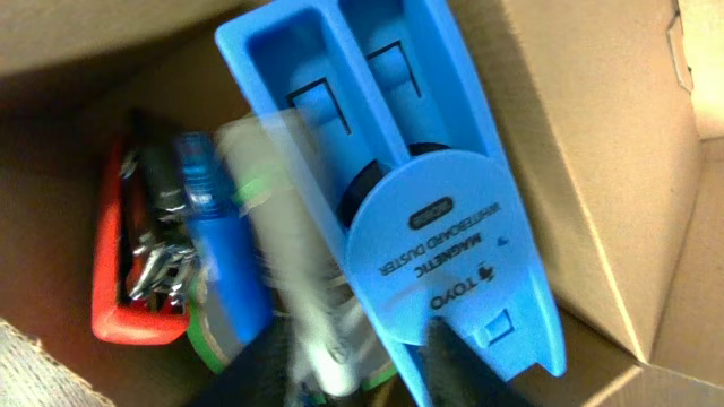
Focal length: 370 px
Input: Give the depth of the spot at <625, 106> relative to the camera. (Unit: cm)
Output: Its depth is about 13.0 centimeters.
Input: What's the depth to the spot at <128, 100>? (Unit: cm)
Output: 15.5 centimeters or so.
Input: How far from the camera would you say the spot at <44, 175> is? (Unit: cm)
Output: Maybe 11.4 centimeters.
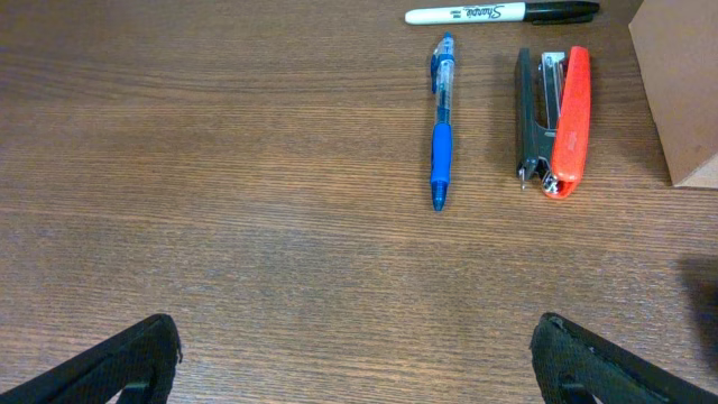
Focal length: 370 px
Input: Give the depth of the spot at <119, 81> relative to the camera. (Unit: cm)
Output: Its depth is about 29.7 centimeters.
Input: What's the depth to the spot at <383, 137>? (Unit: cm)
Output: 23.7 centimeters or so.
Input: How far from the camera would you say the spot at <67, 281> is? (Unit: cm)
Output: Maybe 21.6 centimeters.
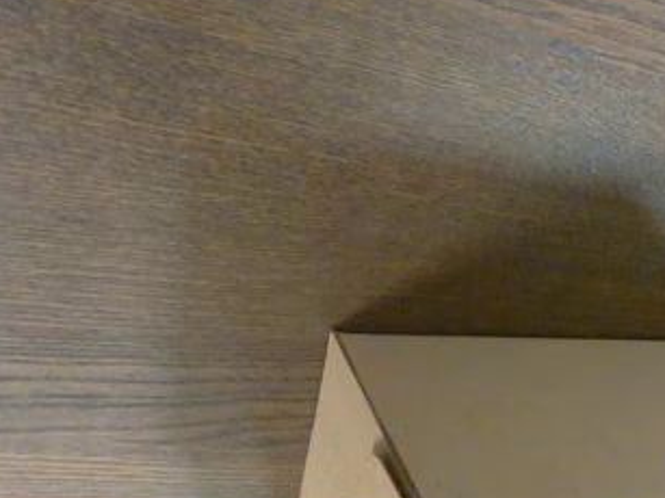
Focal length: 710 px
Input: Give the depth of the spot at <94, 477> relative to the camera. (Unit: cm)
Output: Its depth is about 26.0 centimeters.
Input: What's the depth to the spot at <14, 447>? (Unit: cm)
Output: 24.8 centimeters or so.
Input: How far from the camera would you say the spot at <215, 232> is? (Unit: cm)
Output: Maybe 23.6 centimeters.
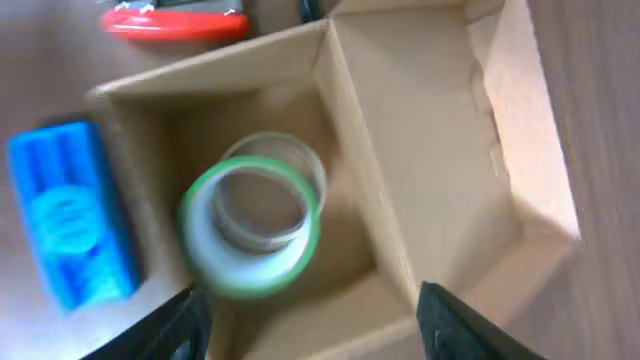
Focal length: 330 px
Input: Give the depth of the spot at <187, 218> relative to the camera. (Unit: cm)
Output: Its depth is about 21.6 centimeters.
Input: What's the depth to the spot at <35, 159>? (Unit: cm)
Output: 24.0 centimeters or so.
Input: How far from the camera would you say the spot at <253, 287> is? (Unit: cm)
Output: Maybe 21.5 centimeters.
